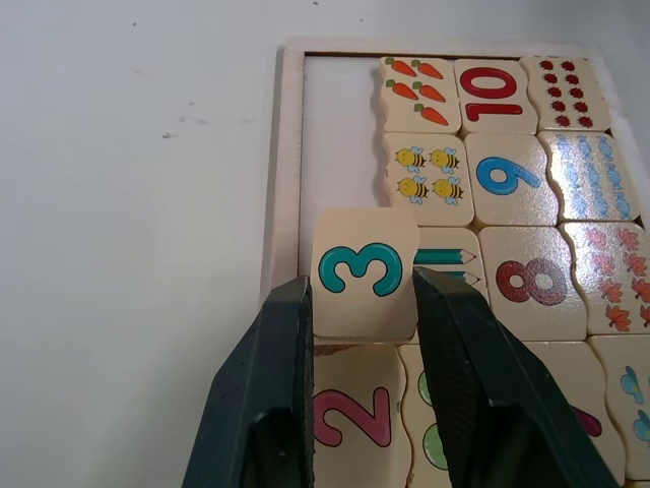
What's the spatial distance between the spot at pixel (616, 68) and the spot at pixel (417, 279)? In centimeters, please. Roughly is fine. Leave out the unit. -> 14
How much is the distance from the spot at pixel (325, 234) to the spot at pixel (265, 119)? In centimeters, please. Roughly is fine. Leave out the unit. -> 7
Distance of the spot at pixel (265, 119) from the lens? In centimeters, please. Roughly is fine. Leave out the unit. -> 15
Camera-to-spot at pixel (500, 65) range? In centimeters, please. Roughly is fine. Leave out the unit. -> 16
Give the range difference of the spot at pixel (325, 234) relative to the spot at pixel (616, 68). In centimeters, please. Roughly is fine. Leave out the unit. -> -6
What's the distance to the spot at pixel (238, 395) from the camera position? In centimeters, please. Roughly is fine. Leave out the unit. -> 6
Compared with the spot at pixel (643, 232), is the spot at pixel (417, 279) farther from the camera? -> No
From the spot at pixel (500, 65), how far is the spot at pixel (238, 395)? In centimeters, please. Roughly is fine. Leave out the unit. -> 16
